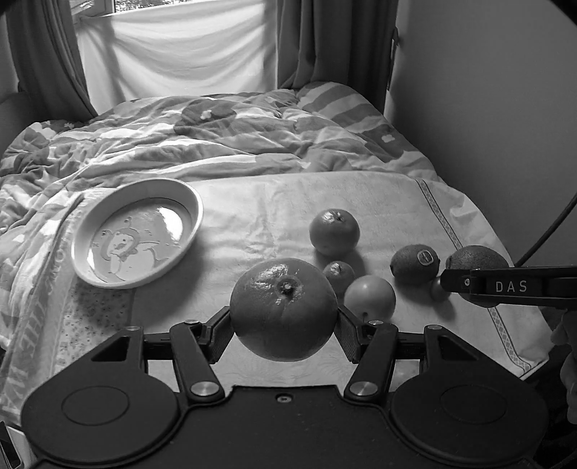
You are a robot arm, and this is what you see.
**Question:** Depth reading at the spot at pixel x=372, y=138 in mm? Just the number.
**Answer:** 917

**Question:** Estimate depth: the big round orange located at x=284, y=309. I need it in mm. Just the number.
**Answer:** 116

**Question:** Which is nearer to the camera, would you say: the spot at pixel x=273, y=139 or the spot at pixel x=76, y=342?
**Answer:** spot at pixel x=76, y=342

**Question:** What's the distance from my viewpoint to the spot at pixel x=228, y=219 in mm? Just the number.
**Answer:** 364

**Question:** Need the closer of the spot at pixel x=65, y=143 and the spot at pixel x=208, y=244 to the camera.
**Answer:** spot at pixel x=208, y=244

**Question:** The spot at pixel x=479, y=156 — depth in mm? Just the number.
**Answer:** 742

